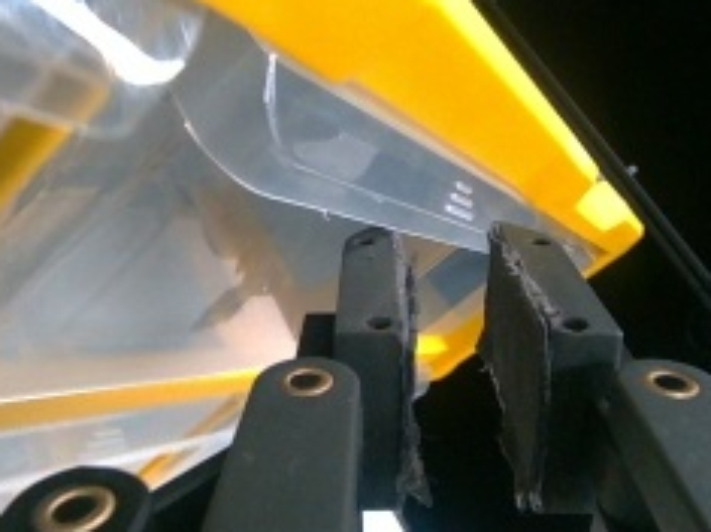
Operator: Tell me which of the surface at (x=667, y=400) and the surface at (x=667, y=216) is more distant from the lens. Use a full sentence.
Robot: Between the surface at (x=667, y=216) and the surface at (x=667, y=400), the one that lies farther from the camera is the surface at (x=667, y=216).
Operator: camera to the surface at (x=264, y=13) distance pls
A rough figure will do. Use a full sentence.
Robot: From the lens, the surface at (x=264, y=13) is about 59 mm away.
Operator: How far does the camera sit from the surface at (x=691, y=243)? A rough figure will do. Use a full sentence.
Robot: Measured from the camera, the surface at (x=691, y=243) is 1191 mm away.
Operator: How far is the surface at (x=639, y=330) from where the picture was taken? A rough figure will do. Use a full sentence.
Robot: The surface at (x=639, y=330) lies at roughly 1197 mm from the camera.
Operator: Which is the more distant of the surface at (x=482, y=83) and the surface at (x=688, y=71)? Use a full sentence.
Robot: Between the surface at (x=482, y=83) and the surface at (x=688, y=71), the object deeper in the scene is the surface at (x=688, y=71).
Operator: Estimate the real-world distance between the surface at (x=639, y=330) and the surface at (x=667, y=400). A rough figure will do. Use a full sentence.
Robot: The distance separating the surface at (x=639, y=330) and the surface at (x=667, y=400) is roughly 1238 mm.
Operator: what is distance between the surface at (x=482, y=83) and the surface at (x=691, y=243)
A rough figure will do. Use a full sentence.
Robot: distance from the surface at (x=482, y=83) to the surface at (x=691, y=243) is roughly 1251 mm
